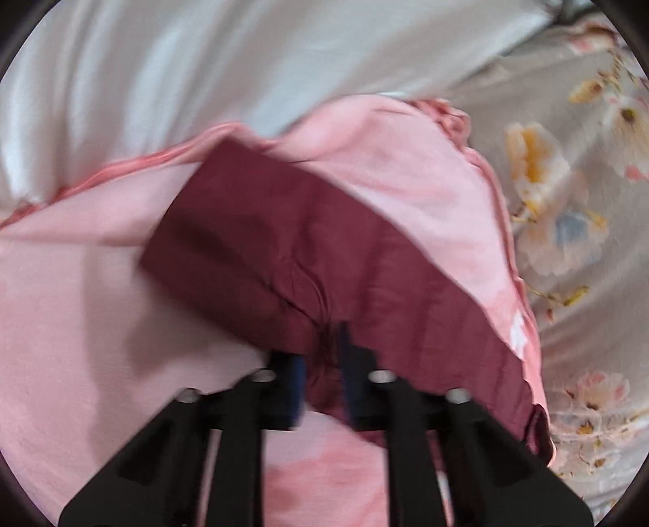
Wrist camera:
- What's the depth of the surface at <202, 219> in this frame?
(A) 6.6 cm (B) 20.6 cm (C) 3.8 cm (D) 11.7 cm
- (D) 11.7 cm
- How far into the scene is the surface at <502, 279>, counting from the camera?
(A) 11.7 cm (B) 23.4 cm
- (B) 23.4 cm
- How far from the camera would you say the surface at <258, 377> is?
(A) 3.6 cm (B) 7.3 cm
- (B) 7.3 cm
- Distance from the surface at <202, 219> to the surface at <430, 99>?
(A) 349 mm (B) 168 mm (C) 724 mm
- (A) 349 mm
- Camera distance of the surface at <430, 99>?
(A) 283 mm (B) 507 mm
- (A) 283 mm
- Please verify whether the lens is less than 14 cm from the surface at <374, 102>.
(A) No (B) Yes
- (A) No
